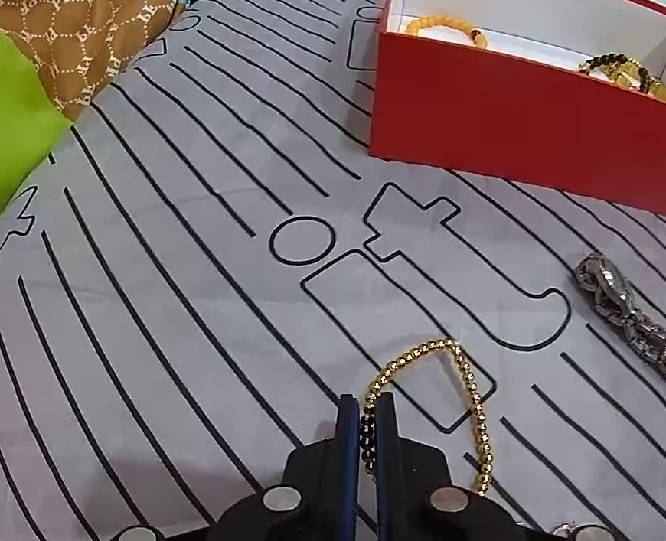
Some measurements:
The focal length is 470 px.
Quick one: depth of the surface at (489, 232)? 7.6 inches.
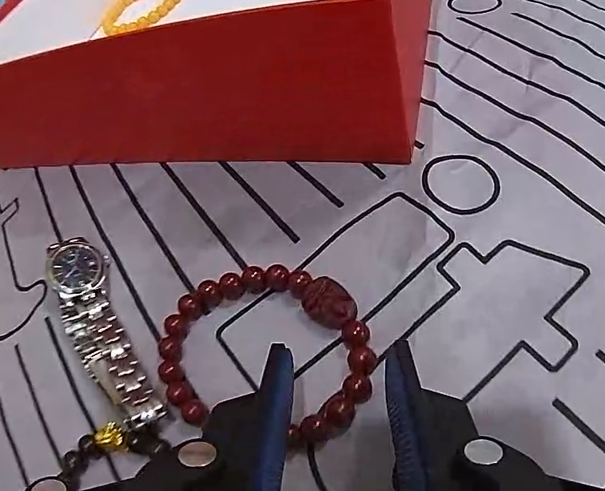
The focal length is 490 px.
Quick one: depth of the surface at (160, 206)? 7.4 inches.
